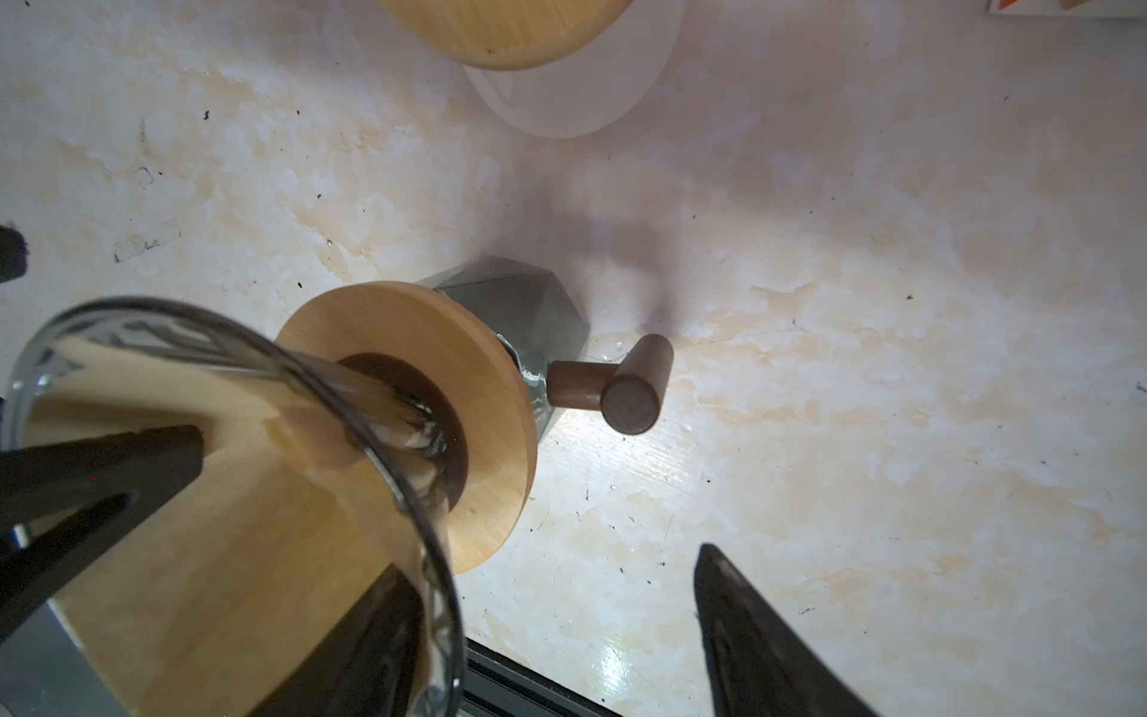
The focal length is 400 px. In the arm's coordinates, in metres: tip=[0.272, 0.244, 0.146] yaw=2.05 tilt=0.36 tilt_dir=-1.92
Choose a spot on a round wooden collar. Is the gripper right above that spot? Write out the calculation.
Round wooden collar: pixel (396, 319)
Where the gripper would land: (612, 385)
Gap right in the picture ≈ -0.057 m
Gap up in the picture ≈ 0.049 m
Picture right, in the arm's axes = (cos(yaw), sin(yaw)) = (cos(2.05), sin(2.05)) = (-0.461, 0.887)
Picture up, in the arm's axes = (-sin(yaw), cos(yaw)) = (-0.887, -0.461)
Move = gap right × picture right + gap up × picture up = -0.057 × (-0.461, 0.887) + 0.049 × (-0.887, -0.461) = (-0.017, -0.073) m
New position = tip + move = (0.272, 0.244) + (-0.017, -0.073) = (0.255, 0.171) m
Length of the move = √((-0.017)² + (-0.073)²) = 0.075 m
Lined up (within 0.02 m)? 0.075 ≥ 0.02, so no
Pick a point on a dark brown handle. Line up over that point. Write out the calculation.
Dark brown handle: pixel (619, 389)
Where the gripper would land: (612, 385)
Gap right in the picture ≈ 0.010 m
Gap up in the picture ≈ 0.028 m
Picture right, in the arm's axes = (cos(yaw), sin(yaw)) = (cos(2.05), sin(2.05)) = (-0.461, 0.887)
Picture up, in the arm's axes = (-sin(yaw), cos(yaw)) = (-0.887, -0.461)
Move = gap right × picture right + gap up × picture up = 0.010 × (-0.461, 0.887) + 0.028 × (-0.887, -0.461) = (-0.029, -0.004) m
New position = tip + move = (0.272, 0.244) + (-0.029, -0.004) = (0.243, 0.240) m
Length of the move = √((-0.029)² + (-0.004)²) = 0.029 m
Lined up before the move (within 0.02 m)? 0.029 ≥ 0.02, so no
